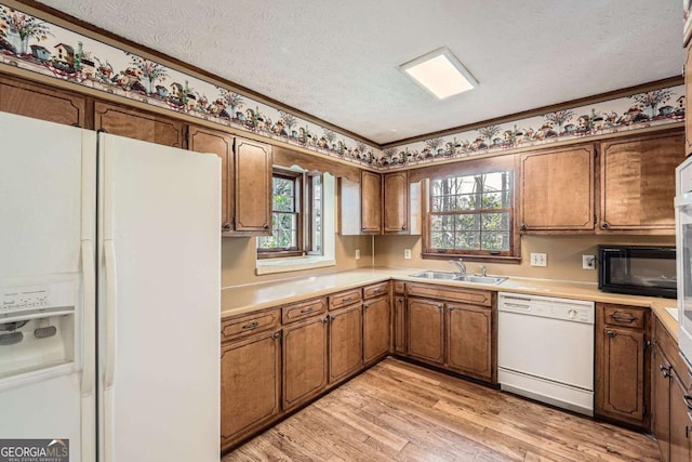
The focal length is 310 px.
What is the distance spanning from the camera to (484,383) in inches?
107

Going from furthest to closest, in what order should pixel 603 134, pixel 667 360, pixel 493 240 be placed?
pixel 493 240
pixel 603 134
pixel 667 360

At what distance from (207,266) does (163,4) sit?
1.31 metres

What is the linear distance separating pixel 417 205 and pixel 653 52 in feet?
7.29

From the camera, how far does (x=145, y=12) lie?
5.12 ft

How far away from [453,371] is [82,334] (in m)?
2.78

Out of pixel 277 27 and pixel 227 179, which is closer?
pixel 277 27

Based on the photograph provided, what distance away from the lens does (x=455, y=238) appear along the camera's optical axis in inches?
138

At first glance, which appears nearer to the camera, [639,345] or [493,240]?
[639,345]

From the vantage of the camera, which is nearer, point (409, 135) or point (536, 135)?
point (536, 135)

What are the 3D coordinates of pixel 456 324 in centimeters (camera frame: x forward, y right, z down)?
(283, 102, 86)

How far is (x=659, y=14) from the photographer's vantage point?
1567 mm

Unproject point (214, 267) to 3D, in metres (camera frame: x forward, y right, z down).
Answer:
(1.60, -0.68, 0.19)

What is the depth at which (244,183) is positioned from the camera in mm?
2320

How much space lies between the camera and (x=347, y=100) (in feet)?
8.53

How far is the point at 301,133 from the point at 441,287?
197 cm

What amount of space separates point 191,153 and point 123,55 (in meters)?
0.90

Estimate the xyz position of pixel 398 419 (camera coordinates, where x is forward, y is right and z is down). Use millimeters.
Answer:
(2244, 383, 1373)

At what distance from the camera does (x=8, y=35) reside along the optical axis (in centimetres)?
146

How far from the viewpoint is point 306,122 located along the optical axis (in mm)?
2961

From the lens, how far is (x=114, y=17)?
1601 mm

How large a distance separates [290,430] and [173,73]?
2536 mm

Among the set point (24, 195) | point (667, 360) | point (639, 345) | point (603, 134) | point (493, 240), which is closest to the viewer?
point (24, 195)
